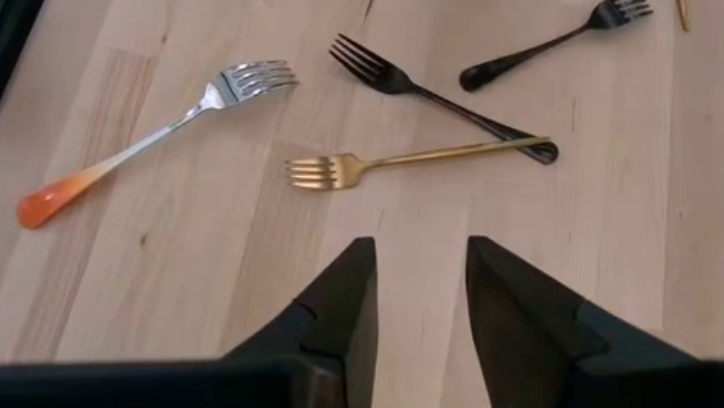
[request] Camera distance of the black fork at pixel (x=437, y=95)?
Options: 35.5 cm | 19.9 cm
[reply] 35.5 cm
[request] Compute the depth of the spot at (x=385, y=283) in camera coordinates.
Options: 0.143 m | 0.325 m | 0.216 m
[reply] 0.325 m
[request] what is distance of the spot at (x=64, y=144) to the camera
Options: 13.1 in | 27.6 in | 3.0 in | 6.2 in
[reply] 13.1 in
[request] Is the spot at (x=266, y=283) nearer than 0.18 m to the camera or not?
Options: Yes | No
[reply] No
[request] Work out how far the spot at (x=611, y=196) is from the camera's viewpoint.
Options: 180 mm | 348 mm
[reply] 348 mm
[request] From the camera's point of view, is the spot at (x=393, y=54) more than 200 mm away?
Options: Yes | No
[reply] Yes
